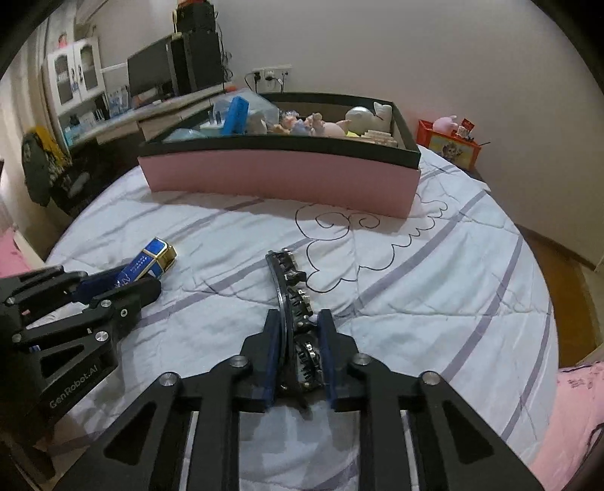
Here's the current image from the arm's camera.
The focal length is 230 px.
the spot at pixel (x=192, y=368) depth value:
102 mm
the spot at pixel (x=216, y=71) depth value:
936 mm
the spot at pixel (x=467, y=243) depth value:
151 mm
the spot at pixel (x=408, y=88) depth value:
872 mm
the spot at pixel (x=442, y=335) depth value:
105 mm
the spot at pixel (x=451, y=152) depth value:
874 mm
